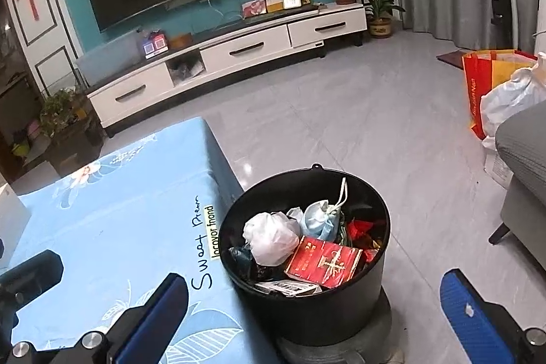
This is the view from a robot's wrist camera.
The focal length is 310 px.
Input: Is the crumpled white bag at column 272, row 237 narrow enough for gripper fingers that max out at 3.6 cm?
(1) No (2) Yes
Output: 1
Input: Measured from the camera's view, what's the offset of the crumpled white bag at column 272, row 237 from the red box at column 325, row 260 in left/right, up/down and forward/back?
(1) 6 cm right, 3 cm up, 1 cm back (2) 6 cm right, 3 cm down, 1 cm back (3) 6 cm left, 3 cm down, 1 cm back (4) 6 cm left, 3 cm up, 1 cm back
Output: 4
